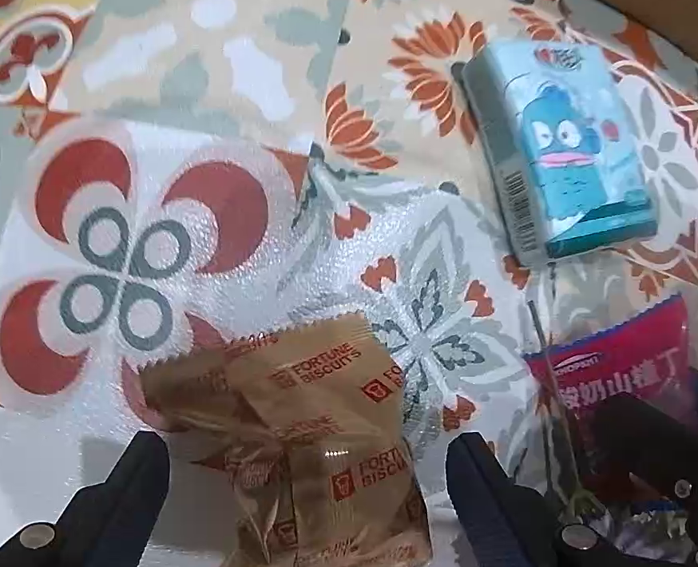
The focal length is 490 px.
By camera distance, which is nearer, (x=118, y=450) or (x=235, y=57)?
(x=118, y=450)

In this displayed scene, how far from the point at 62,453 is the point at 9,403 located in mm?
24

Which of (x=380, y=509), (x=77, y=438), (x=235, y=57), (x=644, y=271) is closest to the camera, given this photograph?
(x=380, y=509)

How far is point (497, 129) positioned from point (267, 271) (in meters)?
0.086

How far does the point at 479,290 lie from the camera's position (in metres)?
0.157

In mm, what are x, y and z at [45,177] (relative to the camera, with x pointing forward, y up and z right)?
(135, 36, -98)

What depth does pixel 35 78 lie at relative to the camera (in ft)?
0.454

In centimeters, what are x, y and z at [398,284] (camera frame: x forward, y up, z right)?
(15.2, 0.0, 1.5)

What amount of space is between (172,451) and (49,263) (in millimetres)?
70

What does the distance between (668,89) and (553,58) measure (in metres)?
0.107

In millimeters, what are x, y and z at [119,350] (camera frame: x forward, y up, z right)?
(134, -19, -68)

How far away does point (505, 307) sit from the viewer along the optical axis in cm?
15.8

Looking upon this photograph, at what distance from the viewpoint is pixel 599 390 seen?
0.139 meters

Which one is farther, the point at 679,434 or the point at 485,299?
the point at 485,299

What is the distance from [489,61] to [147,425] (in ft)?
0.503

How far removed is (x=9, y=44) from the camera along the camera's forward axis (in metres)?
0.138

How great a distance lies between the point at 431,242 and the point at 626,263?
0.084 metres

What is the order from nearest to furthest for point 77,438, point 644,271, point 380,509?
point 380,509, point 77,438, point 644,271

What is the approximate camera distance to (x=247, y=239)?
14.5cm

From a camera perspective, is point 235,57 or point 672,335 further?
point 235,57

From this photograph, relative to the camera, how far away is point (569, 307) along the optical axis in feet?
0.534

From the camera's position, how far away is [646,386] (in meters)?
0.132

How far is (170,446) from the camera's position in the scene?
5.21 inches
